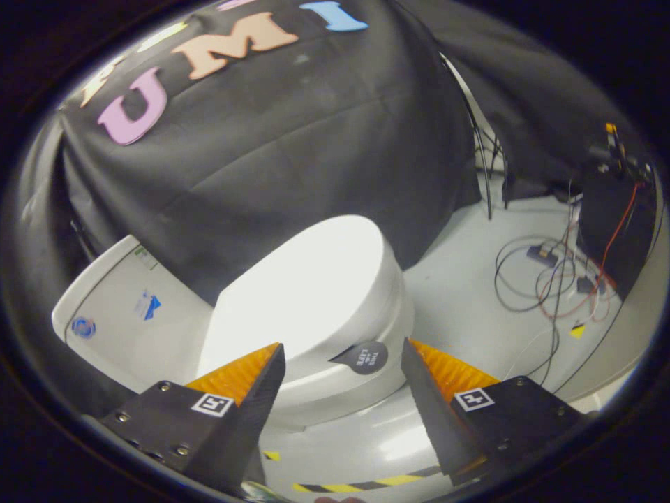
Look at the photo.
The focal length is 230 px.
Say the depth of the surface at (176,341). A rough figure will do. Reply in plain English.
38 cm.
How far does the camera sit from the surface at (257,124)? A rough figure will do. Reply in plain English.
It's about 54 cm away.
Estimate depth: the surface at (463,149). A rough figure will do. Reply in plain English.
72 cm or so.
